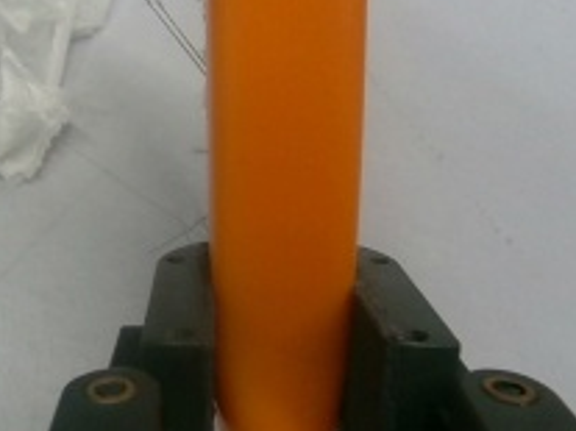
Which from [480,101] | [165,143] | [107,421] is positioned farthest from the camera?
[480,101]

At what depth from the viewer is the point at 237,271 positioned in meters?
0.088

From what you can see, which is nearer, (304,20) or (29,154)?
(304,20)

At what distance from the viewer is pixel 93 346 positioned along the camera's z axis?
160 mm

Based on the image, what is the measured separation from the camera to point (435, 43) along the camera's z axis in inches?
9.14

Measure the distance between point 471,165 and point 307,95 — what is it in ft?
0.440

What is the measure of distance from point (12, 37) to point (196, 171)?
0.272ft

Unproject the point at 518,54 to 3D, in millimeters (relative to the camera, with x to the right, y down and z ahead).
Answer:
(82, -58, 234)

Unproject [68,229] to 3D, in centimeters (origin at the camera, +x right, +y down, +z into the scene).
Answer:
(-6.7, 0.4, 17.7)

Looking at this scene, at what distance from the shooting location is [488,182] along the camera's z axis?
20.4 cm

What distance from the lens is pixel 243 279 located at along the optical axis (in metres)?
0.088

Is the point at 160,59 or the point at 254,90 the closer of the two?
the point at 254,90

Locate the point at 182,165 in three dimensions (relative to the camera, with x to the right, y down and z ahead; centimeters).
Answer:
(-3.4, -1.6, 19.3)

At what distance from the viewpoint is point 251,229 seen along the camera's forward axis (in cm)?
8.7

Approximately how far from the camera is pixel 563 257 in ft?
0.633

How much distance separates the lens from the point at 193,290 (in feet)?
0.293

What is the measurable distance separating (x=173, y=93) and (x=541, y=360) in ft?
0.461

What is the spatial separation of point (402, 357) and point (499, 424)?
0.014 metres

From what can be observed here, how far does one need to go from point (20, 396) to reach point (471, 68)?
0.185 metres

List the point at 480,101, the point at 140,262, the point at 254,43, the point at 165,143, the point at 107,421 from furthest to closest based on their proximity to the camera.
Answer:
1. the point at 480,101
2. the point at 165,143
3. the point at 140,262
4. the point at 254,43
5. the point at 107,421

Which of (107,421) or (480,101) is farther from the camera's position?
(480,101)

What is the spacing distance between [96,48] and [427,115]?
4.60 inches

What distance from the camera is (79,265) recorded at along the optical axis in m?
0.172
